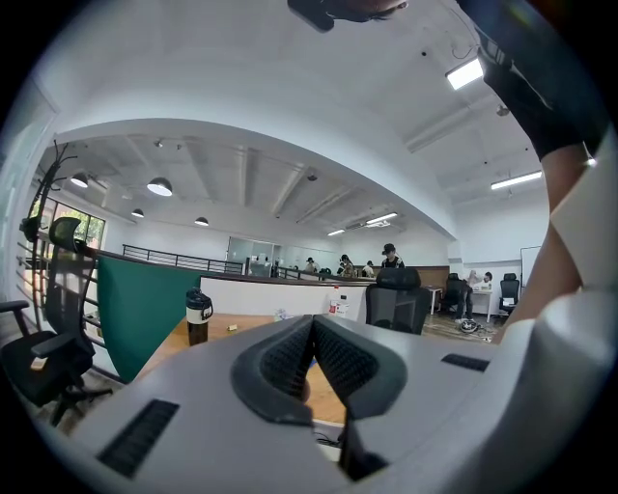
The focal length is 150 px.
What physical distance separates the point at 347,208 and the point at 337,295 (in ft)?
14.231

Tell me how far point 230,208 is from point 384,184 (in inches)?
205.67

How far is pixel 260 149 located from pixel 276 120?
308 mm

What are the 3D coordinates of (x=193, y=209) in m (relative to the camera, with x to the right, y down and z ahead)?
(-4.249, -1.315, 4.453)

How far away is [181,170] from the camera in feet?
10.206

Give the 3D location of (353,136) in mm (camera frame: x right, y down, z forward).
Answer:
(536, -1309, 1463)

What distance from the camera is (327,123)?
1.310 meters

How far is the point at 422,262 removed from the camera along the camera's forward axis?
12.701 ft

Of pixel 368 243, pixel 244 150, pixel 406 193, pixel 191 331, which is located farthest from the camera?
pixel 368 243

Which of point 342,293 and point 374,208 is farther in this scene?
point 374,208

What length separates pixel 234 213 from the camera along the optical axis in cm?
506.5

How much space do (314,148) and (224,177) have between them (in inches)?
148.48

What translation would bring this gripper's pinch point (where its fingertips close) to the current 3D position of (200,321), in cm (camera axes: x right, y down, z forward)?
(-37.3, 20.4, 27.8)

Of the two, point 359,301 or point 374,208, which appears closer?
point 359,301

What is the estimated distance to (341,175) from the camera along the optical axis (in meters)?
1.460

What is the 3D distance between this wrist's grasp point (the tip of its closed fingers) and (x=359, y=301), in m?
1.222

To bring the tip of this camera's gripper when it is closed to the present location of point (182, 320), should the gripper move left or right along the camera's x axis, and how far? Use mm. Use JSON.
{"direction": "left", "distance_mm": 619}

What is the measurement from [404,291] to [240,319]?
3.785ft

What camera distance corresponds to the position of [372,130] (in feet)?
5.409

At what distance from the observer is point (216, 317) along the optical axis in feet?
2.174

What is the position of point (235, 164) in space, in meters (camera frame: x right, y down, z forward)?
(-1.915, -2.104, 3.247)

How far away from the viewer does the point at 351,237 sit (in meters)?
6.295

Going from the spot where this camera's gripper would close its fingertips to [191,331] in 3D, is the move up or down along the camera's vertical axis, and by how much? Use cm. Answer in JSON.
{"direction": "down", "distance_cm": 24.1}

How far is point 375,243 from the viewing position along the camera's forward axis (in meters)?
5.351

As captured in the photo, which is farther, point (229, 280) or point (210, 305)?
point (229, 280)

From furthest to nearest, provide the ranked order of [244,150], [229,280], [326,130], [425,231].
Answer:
[425,231], [244,150], [326,130], [229,280]

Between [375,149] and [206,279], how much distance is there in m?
2.250
